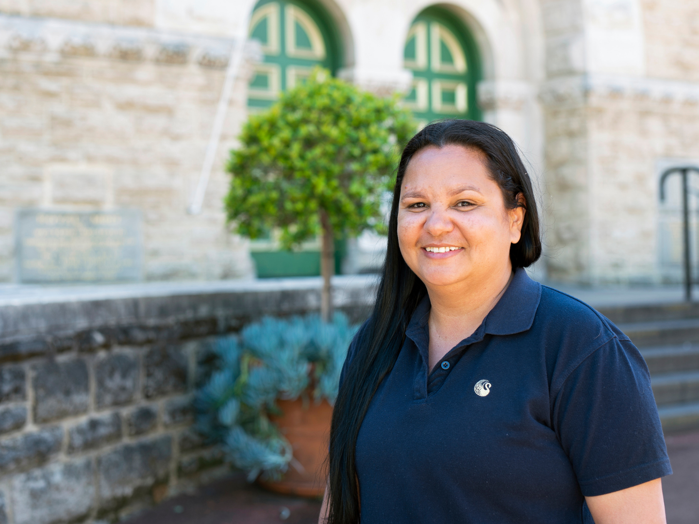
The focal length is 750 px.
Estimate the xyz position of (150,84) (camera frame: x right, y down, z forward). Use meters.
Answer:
(-1.58, -1.41, 5.89)

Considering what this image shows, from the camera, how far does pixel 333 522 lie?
1.66 meters

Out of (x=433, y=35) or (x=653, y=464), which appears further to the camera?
(x=433, y=35)

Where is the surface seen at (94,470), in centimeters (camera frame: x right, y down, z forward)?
(-126, 103, 365)

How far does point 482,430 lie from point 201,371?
3141 millimetres

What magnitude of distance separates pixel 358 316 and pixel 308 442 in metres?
1.20

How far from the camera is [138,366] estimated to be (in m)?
3.91

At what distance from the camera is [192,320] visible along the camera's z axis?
423cm

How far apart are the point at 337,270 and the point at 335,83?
336 centimetres

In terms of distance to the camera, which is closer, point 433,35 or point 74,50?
point 74,50

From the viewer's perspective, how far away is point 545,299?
149 cm

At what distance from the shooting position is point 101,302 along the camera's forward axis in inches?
146

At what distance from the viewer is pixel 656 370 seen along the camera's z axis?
5454 mm

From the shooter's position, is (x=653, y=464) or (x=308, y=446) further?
(x=308, y=446)

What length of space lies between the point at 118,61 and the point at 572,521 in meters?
5.29

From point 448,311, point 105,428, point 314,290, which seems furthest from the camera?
point 314,290

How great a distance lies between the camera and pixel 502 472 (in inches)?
53.1

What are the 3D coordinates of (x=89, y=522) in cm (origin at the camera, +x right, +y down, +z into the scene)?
(-127, 127, 361)

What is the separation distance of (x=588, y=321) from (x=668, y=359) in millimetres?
4599

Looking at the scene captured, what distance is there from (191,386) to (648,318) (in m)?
3.76

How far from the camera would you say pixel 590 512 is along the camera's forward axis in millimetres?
1435

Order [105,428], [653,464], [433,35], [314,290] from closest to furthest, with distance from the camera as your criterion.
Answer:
[653,464] → [105,428] → [314,290] → [433,35]

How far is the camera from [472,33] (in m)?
8.05
